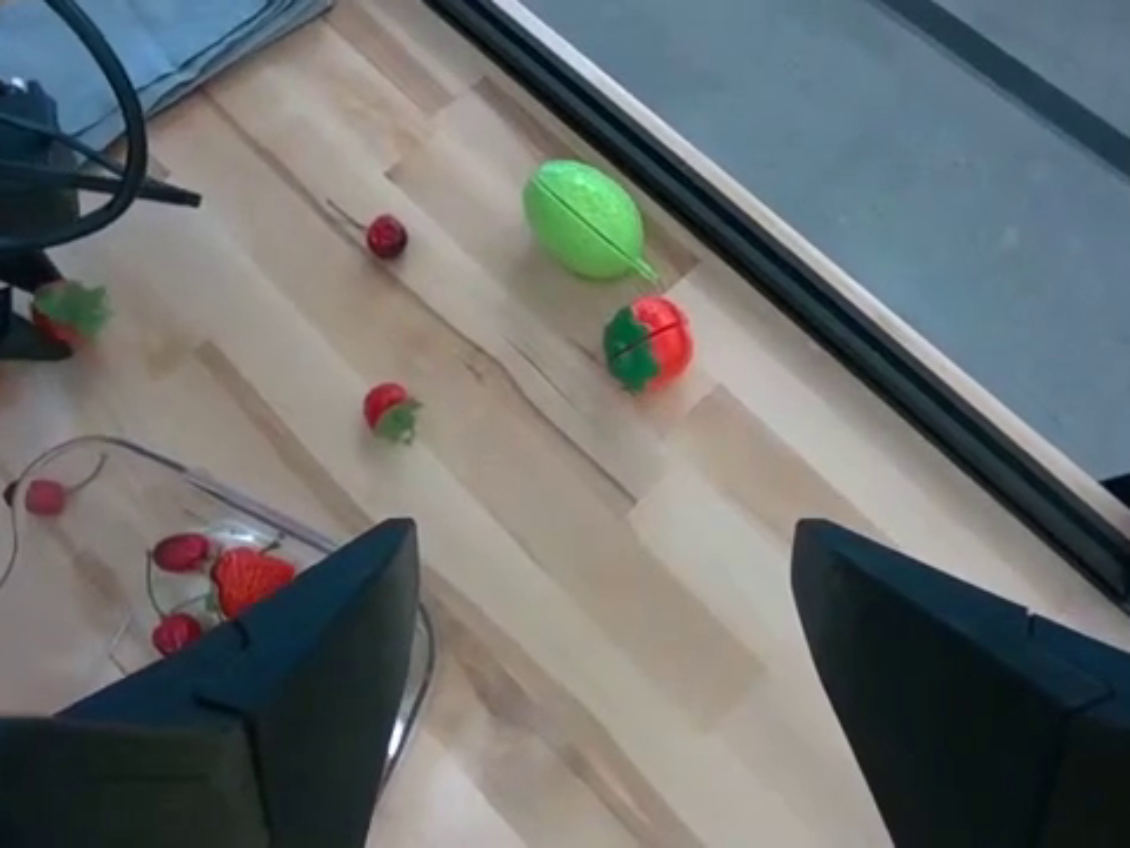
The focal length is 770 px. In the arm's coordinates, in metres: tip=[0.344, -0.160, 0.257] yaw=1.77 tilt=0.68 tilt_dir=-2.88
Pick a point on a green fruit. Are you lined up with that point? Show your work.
Green fruit: at (582, 217)
Going straight down, the gripper lands at: (602, 638)
Gap right in the picture ~ -0.008 m
Gap up in the picture ~ 0.198 m
Picture right, in the arm's axes = (cos(yaw), sin(yaw)) = (cos(1.77), sin(1.77)) = (-0.198, 0.980)
Picture up, in the arm's axes = (-sin(yaw), cos(yaw)) = (-0.980, -0.198)
Move = gap right * picture right + gap up * picture up = -0.008 * (-0.198, 0.980) + 0.198 * (-0.980, -0.198) = (-0.192, -0.047) m
Goal = tip + move = (0.344, -0.160) + (-0.192, -0.047) = (0.152, -0.207) m
Distance to move = sqrt((-0.192)**2 + (-0.047)**2) = 0.198 m
Lined up (within 0.02 m)? 0.198 >= 0.02, so no
